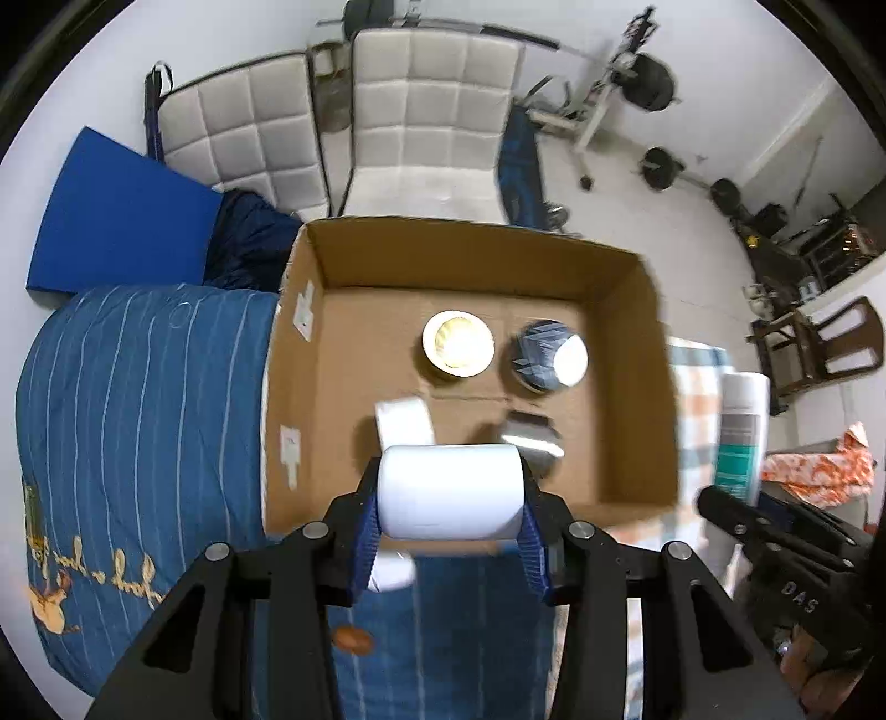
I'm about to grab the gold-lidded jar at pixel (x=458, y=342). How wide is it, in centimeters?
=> 7.1 cm.
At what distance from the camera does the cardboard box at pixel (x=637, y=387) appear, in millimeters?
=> 301 mm.
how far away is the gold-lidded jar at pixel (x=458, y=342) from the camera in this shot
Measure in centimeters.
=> 32.1 cm.
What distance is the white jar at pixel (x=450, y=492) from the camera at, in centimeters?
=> 9.2 cm.
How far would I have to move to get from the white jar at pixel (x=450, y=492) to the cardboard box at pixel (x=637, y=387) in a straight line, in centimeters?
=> 28.3 cm.
